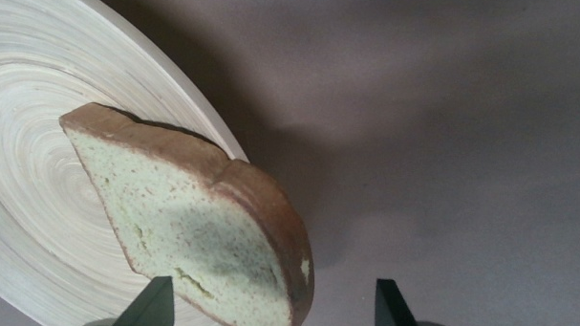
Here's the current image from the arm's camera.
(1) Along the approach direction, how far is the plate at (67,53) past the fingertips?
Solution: About 0.032 metres along the axis.
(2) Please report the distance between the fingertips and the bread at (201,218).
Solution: 0.047 metres, roughly.
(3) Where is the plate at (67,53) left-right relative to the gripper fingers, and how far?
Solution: My estimate is 0.106 metres to the left.
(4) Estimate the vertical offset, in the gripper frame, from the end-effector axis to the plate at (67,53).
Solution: Go 0.108 metres up.
